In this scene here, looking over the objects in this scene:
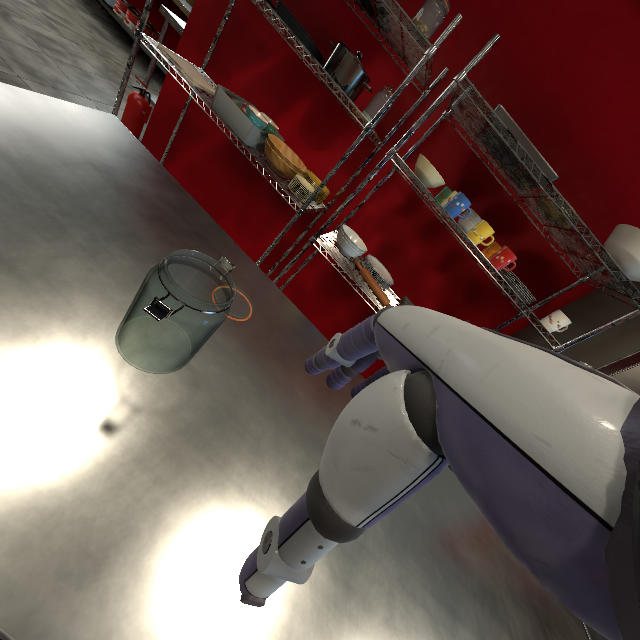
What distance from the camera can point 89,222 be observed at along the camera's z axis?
429 millimetres

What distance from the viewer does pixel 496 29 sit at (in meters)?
1.309

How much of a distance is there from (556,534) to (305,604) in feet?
1.371

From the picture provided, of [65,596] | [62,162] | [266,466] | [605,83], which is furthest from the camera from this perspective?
[605,83]

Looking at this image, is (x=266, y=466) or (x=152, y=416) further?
(x=266, y=466)

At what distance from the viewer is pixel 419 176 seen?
1252mm

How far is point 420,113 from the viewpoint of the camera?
4.987 ft

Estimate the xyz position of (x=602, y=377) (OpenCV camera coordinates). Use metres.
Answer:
(0.064, 0.013, 0.061)

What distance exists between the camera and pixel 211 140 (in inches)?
76.29

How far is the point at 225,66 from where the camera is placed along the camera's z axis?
1.729 meters

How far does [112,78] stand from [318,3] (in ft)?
8.476

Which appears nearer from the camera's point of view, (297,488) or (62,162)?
(297,488)

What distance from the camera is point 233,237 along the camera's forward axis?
218.4 centimetres

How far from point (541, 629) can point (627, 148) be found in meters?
1.982

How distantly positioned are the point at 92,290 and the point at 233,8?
2.194m

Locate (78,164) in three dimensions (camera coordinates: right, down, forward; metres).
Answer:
(-0.433, -0.279, 0.484)

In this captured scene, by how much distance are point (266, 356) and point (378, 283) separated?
1.252m

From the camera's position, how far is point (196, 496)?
0.312m

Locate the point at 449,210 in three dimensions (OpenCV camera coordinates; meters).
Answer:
(0.592, -0.501, 1.233)

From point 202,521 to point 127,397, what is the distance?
0.167m

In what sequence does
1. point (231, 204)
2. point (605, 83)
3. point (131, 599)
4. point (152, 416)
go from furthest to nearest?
point (231, 204) → point (605, 83) → point (152, 416) → point (131, 599)

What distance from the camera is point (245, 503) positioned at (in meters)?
0.343

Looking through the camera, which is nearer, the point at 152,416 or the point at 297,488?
the point at 152,416
